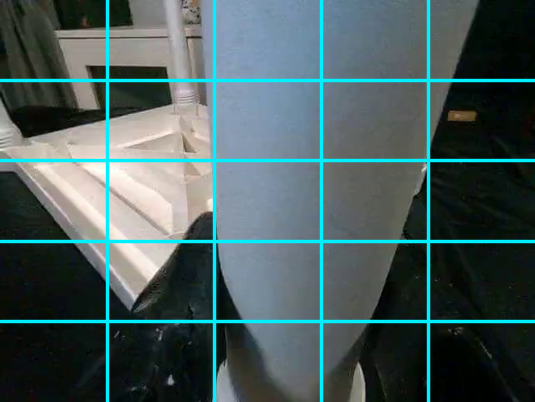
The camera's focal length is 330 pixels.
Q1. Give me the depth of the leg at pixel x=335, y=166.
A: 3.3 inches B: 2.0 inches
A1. B

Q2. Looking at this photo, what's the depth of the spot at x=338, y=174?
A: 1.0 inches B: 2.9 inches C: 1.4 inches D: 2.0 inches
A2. D

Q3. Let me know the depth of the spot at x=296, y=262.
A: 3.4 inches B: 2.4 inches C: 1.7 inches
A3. B

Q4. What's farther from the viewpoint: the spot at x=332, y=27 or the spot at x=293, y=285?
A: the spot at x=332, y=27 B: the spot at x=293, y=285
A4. B

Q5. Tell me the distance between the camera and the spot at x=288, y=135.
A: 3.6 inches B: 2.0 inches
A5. B

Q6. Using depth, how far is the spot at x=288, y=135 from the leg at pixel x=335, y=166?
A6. 0.3 inches.

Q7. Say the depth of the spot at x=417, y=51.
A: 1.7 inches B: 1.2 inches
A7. A

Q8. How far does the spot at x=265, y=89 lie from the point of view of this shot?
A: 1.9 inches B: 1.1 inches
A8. A

